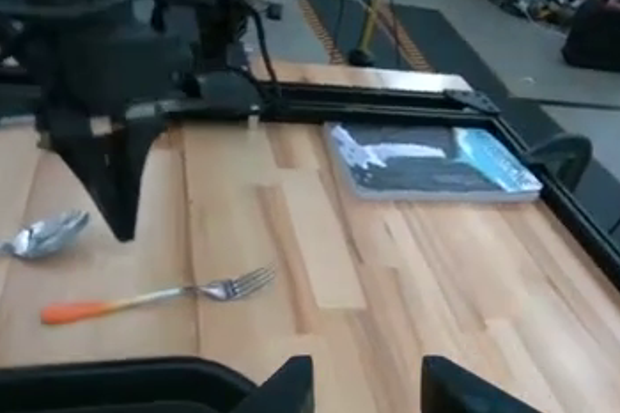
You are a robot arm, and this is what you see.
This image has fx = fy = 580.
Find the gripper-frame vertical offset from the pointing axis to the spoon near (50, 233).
Down by 71 mm.
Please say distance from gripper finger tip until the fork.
358 mm.
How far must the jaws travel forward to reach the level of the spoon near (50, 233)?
345 mm.
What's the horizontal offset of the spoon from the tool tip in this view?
Left by 229 mm.
